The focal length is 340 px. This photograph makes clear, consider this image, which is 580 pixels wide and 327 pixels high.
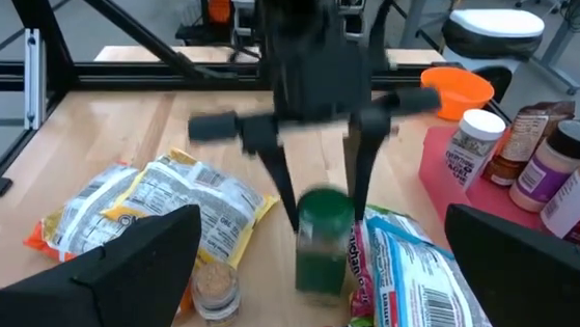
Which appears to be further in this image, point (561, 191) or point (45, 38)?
point (45, 38)

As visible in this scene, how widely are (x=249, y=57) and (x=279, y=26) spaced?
1.564ft

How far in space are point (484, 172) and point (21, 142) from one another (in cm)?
65.5

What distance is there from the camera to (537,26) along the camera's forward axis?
5.411 ft

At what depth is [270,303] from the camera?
319 mm

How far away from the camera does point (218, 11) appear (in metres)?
2.523

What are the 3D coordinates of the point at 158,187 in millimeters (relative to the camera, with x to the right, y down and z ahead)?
(-136, 25, 344)

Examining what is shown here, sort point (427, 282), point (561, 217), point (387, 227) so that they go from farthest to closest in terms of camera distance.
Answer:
1. point (561, 217)
2. point (387, 227)
3. point (427, 282)

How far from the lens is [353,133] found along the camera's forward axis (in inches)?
9.95

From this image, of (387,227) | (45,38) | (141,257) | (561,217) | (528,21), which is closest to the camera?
(141,257)

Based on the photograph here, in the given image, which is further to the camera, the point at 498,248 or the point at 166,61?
the point at 166,61

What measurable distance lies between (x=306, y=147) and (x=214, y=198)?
0.613 feet

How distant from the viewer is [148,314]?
0.077m

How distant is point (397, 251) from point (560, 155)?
0.249 metres

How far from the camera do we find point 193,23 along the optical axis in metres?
2.727

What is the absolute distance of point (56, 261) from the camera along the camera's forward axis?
0.341m

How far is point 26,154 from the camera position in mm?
456

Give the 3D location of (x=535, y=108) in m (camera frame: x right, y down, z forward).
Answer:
(0.287, -0.064, 0.385)

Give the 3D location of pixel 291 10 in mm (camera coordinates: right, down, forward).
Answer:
(1, -102, 221)

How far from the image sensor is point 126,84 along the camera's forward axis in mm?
582

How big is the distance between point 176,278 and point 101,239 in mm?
279

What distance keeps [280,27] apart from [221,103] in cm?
35.9

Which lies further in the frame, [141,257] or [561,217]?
[561,217]
